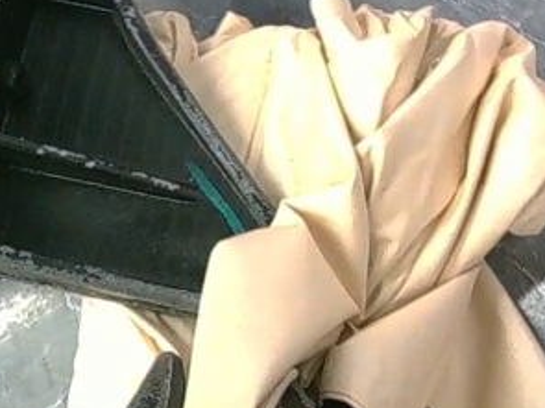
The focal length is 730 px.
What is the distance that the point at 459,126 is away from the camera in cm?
14.4

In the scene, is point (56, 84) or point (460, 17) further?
point (460, 17)

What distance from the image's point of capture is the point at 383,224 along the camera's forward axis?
0.137 m

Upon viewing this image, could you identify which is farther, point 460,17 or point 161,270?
point 460,17

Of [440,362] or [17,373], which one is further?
[17,373]

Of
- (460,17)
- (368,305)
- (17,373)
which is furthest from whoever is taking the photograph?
(17,373)

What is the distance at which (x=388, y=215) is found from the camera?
0.137 meters

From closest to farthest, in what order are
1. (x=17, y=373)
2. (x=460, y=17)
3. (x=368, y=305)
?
(x=368, y=305) → (x=460, y=17) → (x=17, y=373)

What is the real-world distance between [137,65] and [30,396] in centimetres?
12.6

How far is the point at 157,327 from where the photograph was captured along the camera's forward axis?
148 mm

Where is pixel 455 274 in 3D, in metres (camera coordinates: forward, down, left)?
(0.143, 0.014, -0.036)

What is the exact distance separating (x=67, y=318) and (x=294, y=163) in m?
0.116

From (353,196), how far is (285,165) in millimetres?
19

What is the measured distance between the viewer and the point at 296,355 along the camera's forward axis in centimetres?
11.9

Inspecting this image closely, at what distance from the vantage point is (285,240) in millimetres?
125

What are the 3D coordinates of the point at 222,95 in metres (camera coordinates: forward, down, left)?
(0.160, -0.023, 0.011)

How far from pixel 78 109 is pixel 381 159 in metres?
0.064

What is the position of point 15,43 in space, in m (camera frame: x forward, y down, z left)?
(0.150, -0.033, 0.053)

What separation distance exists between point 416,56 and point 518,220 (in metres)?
0.039

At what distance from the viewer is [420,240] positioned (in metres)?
0.142

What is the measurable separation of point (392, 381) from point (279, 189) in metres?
0.043

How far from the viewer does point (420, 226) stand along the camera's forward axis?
14.0 cm

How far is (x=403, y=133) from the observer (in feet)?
0.452
